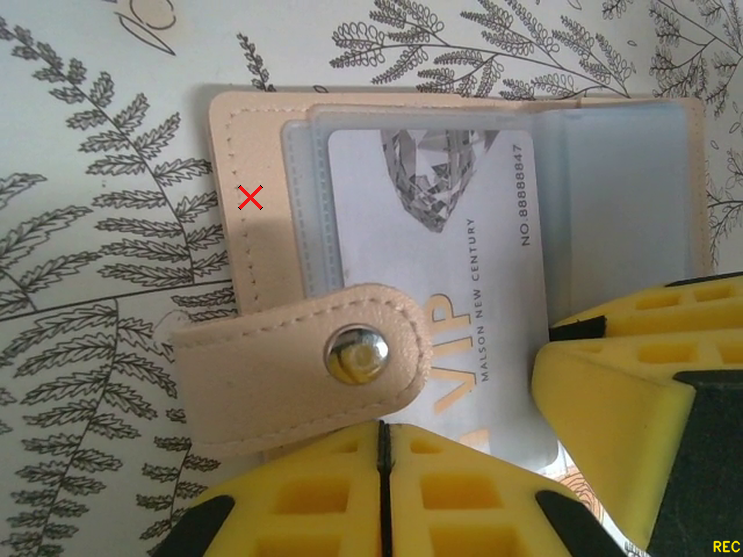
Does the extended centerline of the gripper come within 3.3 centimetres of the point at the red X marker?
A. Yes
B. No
B.
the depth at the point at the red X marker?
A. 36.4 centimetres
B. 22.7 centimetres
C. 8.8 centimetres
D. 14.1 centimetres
C.
